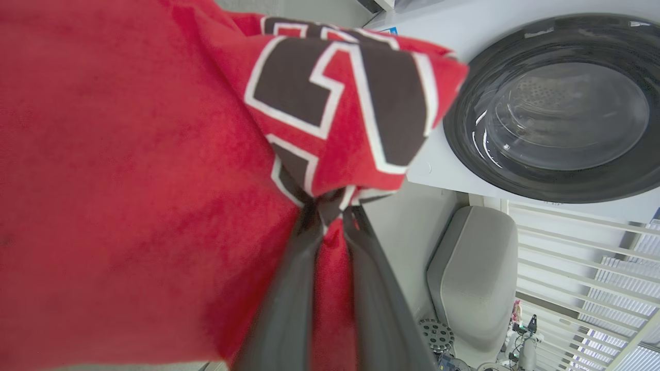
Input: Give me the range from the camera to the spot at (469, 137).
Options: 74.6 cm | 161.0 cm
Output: 74.6 cm
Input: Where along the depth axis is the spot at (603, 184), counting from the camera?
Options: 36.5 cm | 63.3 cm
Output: 63.3 cm
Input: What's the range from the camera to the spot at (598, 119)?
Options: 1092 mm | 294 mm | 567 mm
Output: 567 mm
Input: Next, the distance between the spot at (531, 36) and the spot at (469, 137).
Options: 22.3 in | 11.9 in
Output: 11.9 in
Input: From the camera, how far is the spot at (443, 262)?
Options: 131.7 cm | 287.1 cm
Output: 131.7 cm
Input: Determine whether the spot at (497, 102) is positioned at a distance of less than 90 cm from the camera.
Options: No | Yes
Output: Yes
